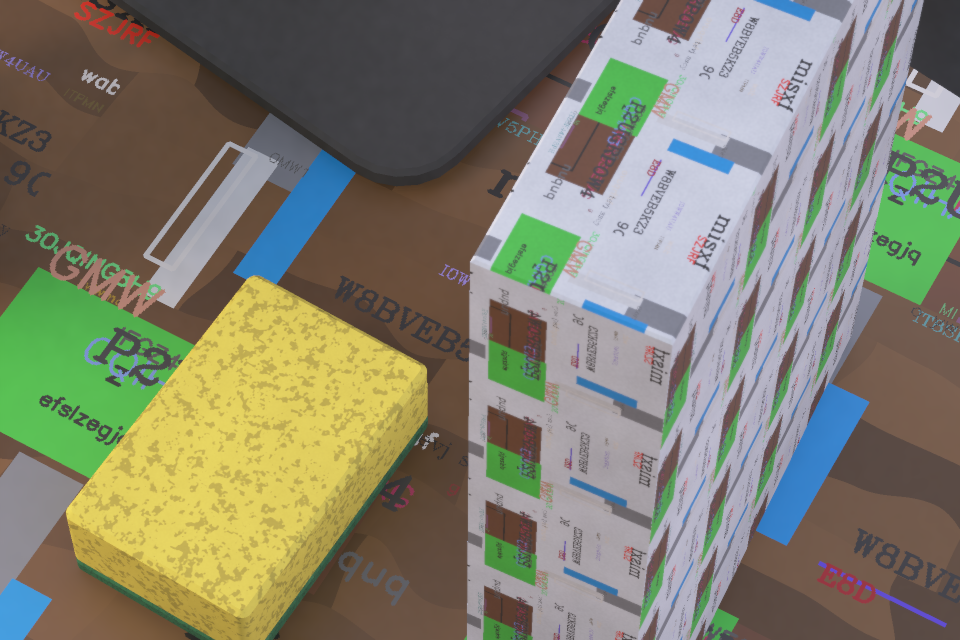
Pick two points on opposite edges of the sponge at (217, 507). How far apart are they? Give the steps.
Actual span ≈ 11.4 cm
Edge pixels: (146, 606), (350, 325)
Span in pixels = √((350 - 146)² + (606 - 325)²) = 347 px
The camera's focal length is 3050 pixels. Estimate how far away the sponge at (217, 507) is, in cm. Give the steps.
Depth = focal length × actual span / span in pixels = 3050 × 11.4 / 347 = 100.2 cm
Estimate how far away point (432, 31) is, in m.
1.107
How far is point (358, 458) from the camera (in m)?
0.983
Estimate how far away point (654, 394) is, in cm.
73.8
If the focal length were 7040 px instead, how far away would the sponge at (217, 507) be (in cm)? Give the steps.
Depth = focal length × actual span / span in pixels = 7040 × 11.4 / 347 = 231.3 cm
